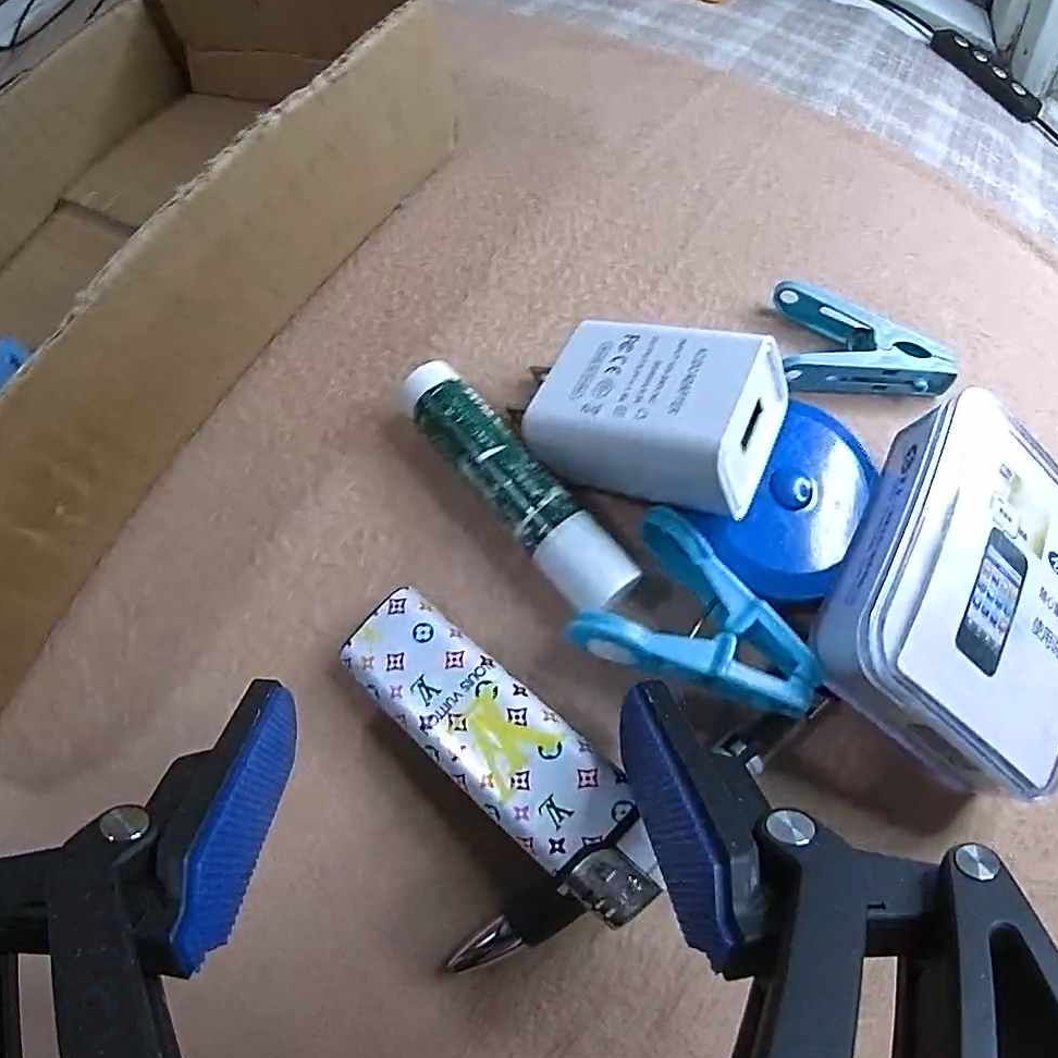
Planning a pinch grasp on the patterned lighter: how wide is it?
0.9 inches.
